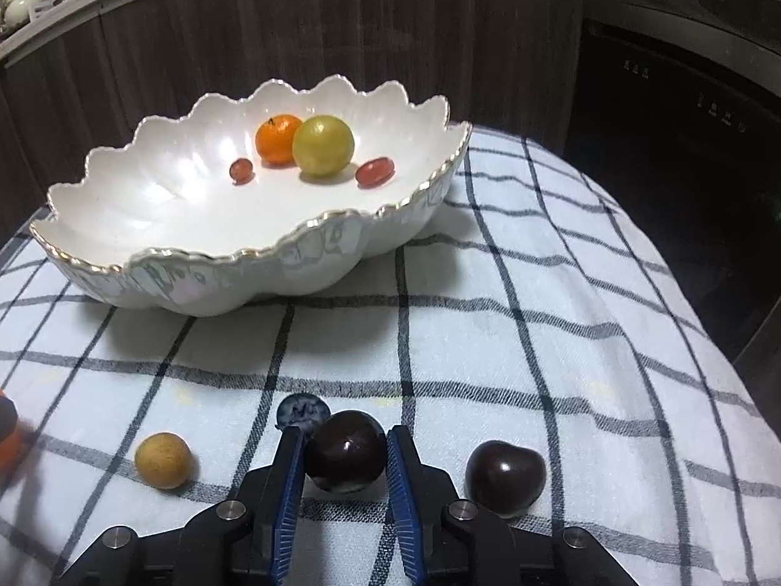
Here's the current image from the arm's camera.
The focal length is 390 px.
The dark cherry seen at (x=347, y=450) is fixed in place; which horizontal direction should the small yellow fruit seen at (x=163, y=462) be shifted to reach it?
right
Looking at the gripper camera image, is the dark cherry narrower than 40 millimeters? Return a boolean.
true
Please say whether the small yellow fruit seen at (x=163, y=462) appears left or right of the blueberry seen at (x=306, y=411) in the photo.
left
